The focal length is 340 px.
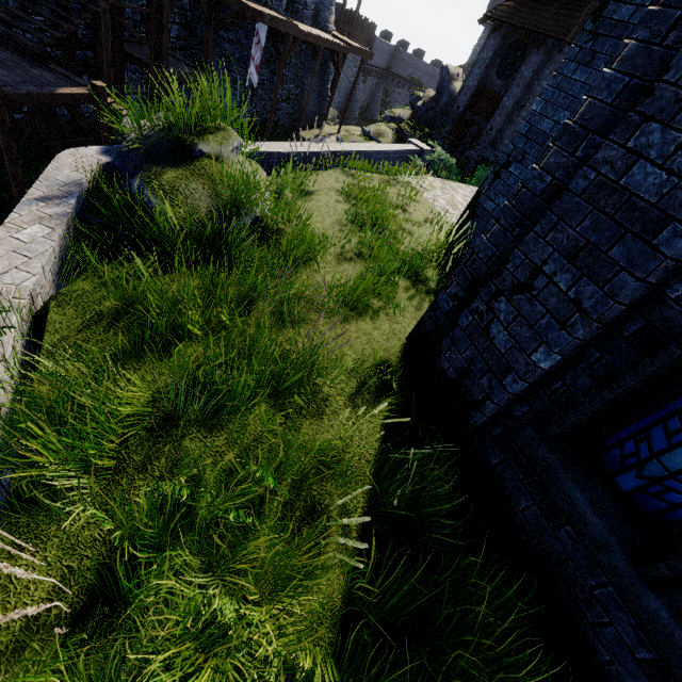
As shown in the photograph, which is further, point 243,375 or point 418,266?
point 418,266

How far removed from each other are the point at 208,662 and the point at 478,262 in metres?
3.84

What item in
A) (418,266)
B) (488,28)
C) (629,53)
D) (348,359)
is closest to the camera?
(629,53)

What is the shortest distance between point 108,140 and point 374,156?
895 centimetres

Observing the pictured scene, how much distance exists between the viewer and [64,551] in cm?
219

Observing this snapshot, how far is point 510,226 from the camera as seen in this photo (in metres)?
3.33

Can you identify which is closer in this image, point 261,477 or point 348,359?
point 261,477

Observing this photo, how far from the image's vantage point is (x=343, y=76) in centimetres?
3825

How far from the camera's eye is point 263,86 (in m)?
20.8

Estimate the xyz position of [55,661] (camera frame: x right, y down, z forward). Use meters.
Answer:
(-1.46, 1.64, 1.75)

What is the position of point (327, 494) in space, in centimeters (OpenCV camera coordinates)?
(-11, 130, 287)

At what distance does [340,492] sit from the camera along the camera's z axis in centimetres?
293

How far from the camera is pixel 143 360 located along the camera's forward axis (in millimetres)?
3113

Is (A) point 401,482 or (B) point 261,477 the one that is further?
(A) point 401,482

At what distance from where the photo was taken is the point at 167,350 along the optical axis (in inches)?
129

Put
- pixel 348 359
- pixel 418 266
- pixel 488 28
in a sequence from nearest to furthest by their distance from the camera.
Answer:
pixel 348 359, pixel 418 266, pixel 488 28

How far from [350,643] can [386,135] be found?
2610cm

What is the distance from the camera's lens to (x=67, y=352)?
3051mm

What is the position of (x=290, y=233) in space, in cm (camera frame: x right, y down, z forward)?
(-76, -160, 511)

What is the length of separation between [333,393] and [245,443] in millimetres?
1081

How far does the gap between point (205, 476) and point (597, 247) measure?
341 cm

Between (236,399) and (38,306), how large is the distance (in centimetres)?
232

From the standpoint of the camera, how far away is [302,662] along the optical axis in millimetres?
1935
